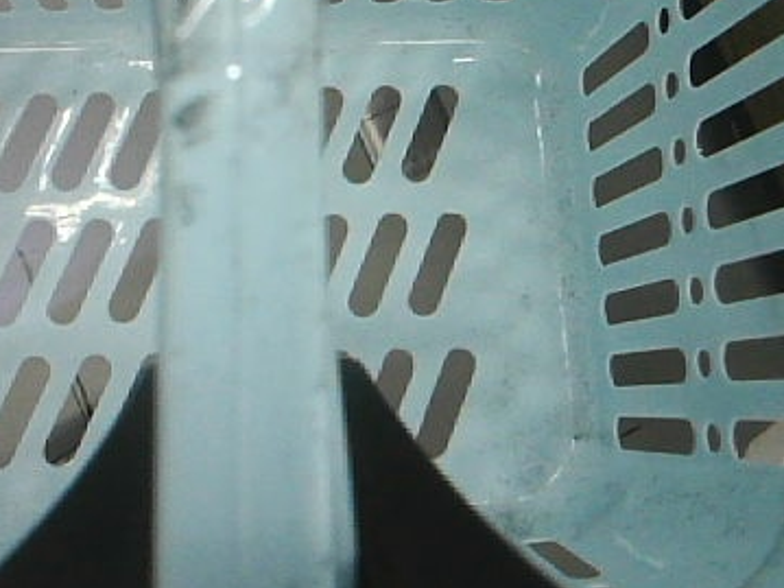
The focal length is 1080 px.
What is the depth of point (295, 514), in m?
0.079
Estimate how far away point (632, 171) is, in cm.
28.8
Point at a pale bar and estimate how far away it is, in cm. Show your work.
Pixel: (245, 346)
Edges: (161, 214), (323, 209)
Size in pixels = √((323 - 161)² + (214 - 209)²) = 162 px
Real size ≈ 1.3 cm
Depth = focal length × real size / size in pixels = 1080 × 1.3 / 162 = 8.7 cm
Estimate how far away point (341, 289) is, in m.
0.337
